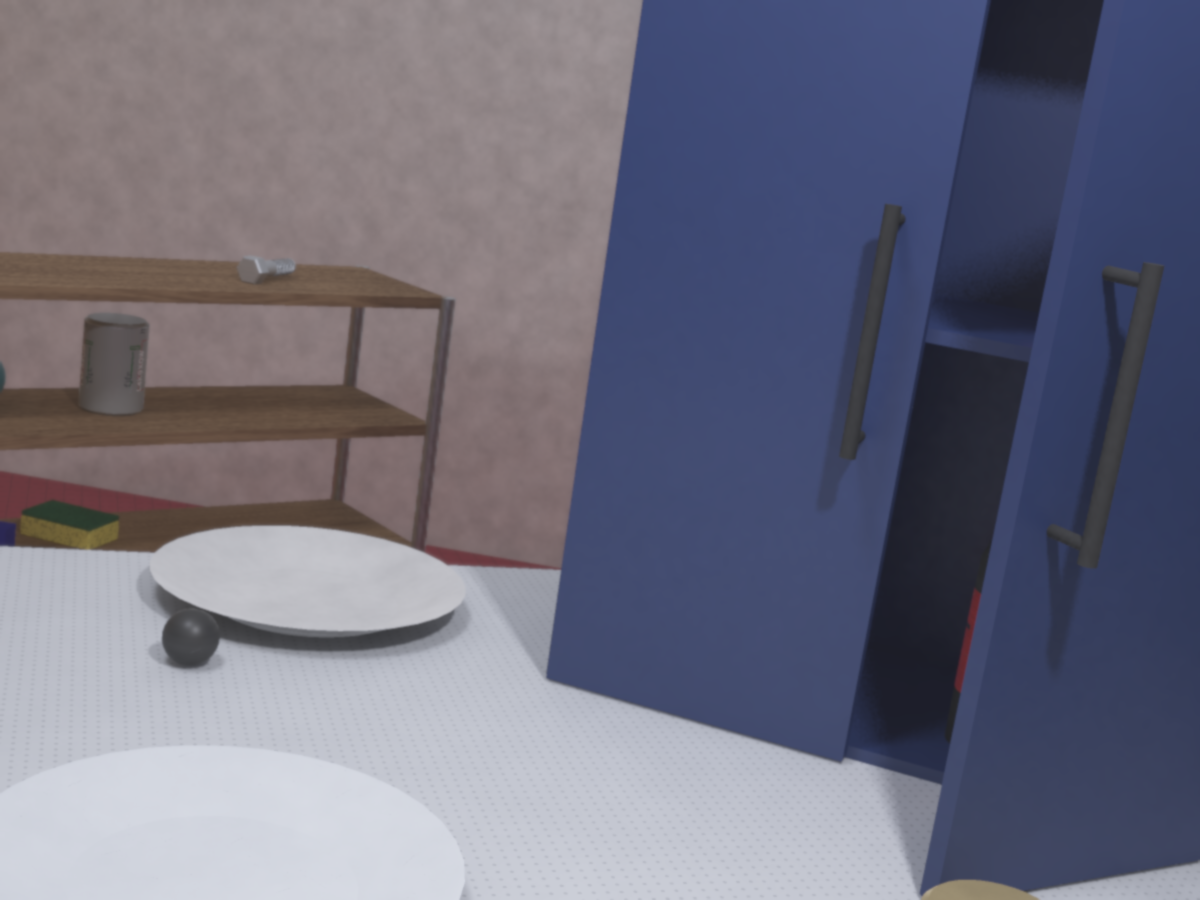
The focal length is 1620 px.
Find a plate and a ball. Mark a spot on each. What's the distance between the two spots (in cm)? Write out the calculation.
Plate: at (307, 579), depth ≈ 133.7 cm
Ball: at (190, 637), depth ≈ 111.7 cm
Offset across the image ≈ 4.7 cm
Depth offset = 133.7 − 111.7 = 22.0 cm
Straight-line distance = √(offset across the image² + depth offset²) = √(4.7² + 22.0²) = 22.5 cm
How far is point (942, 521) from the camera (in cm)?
131.2
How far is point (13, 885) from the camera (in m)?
0.807
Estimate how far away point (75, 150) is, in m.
3.725
